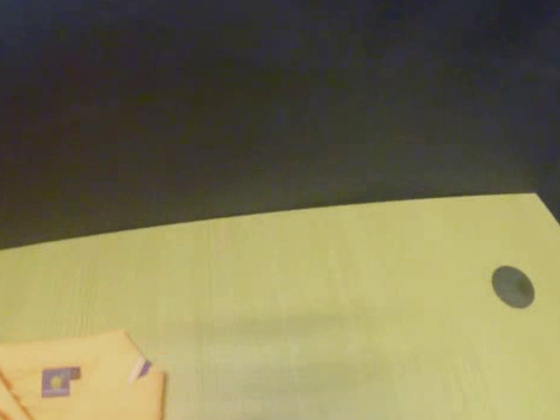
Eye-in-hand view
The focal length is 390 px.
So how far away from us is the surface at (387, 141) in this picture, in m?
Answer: 0.349 meters
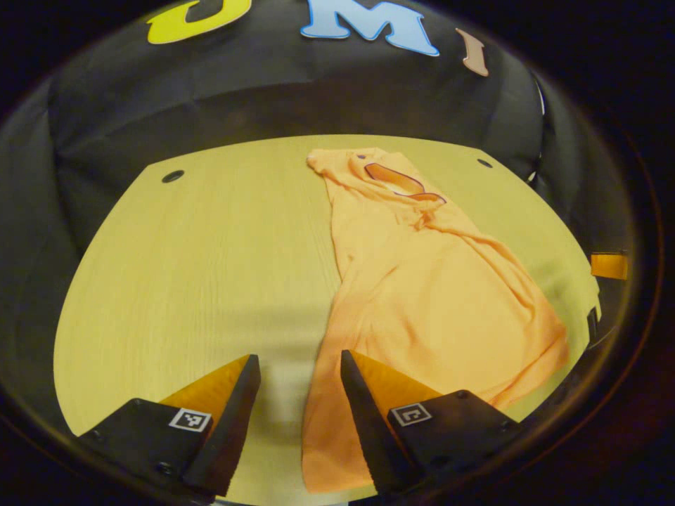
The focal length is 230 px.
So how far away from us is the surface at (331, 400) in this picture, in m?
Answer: 0.143 meters
